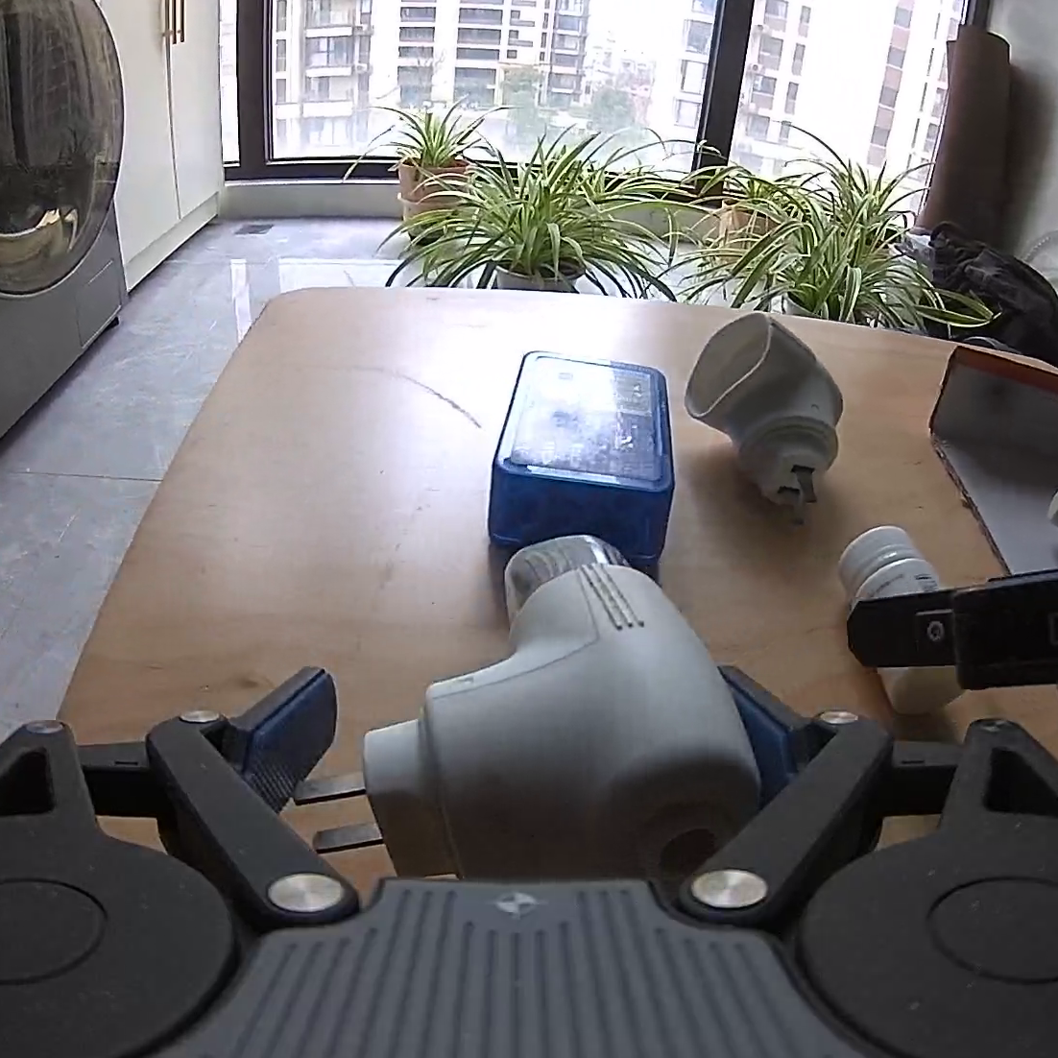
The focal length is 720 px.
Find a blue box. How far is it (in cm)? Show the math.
Pixel: (585, 446)
Opposite edges: (498, 445), (673, 472)
Span in the image = √((673 - 498)² + (472 - 445)²) = 177 px
True span ≈ 5.7 cm
Depth = focal length · true span / span in the image = 720 · 5.7 / 177 = 23.2 cm
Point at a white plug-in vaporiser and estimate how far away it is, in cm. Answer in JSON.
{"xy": [756, 381], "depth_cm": 25.8}
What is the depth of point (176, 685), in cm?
18.5
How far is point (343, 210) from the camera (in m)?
1.695
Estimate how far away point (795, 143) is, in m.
1.641
